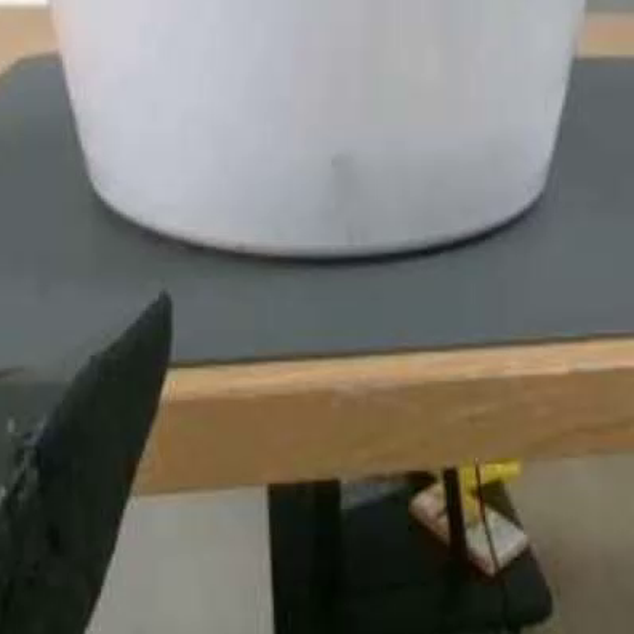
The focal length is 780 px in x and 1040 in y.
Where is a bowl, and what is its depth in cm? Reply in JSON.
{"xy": [311, 56], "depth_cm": 24.2}
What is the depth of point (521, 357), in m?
0.25
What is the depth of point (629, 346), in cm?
25.5
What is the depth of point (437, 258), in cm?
29.5
